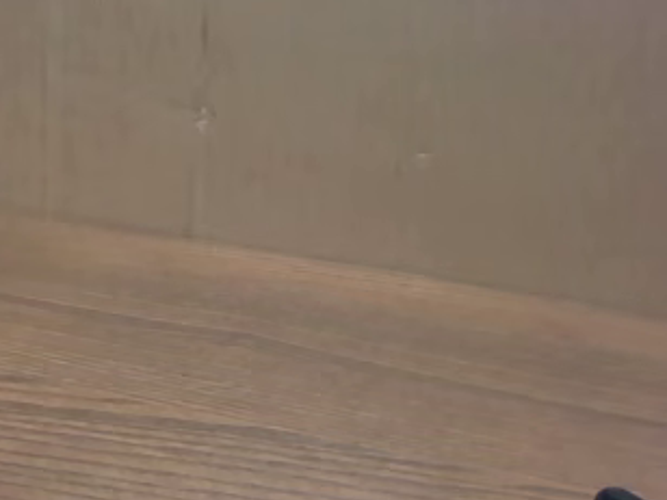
Operator: When you look at this picture and think about how far things are from the camera, which would you say is nearer, the surface at 226,221 or the surface at 111,449?
Robot: surface at 111,449
Operator: From the camera's viewpoint, is the surface at 458,442 closer in than the surface at 137,273?
Robot: Yes
Operator: How much extra depth does the surface at 475,202 have over the surface at 367,384 (centimeters)? Just the number.
Robot: 14.6
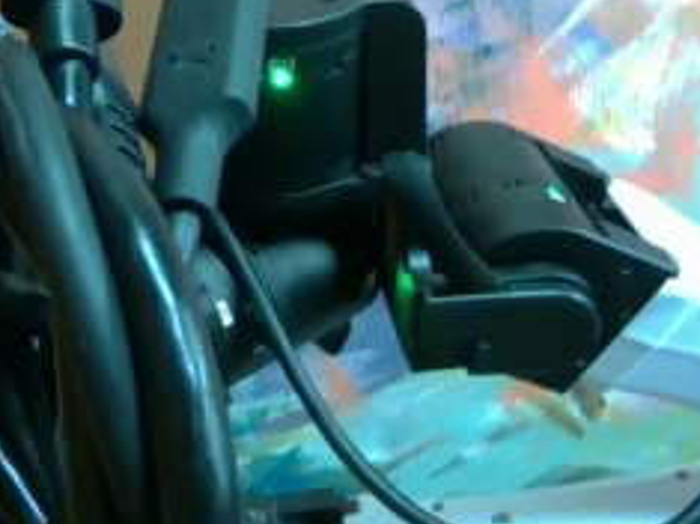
Operator: When you look at this picture and think about how far things are from the camera, which would you say is nearer, the surface at 281,105 or the surface at 28,150?
Robot: surface at 28,150
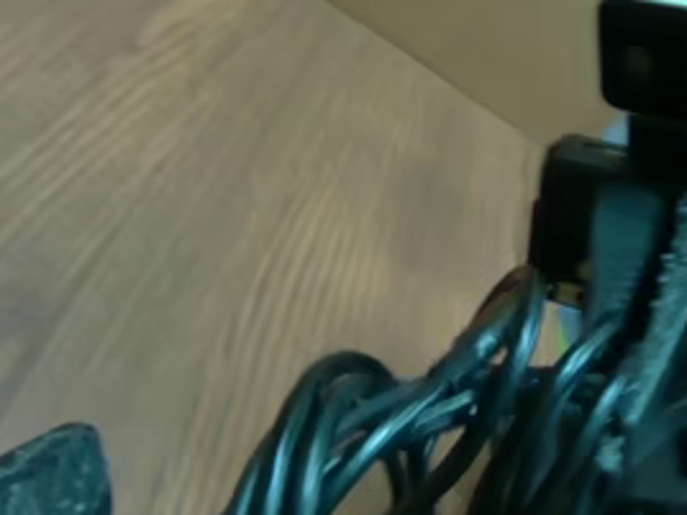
Operator: When you look at this picture and think about how far things are from the camera, which would you say is nearer, the surface at 570,37 or the surface at 590,447?
Robot: surface at 590,447
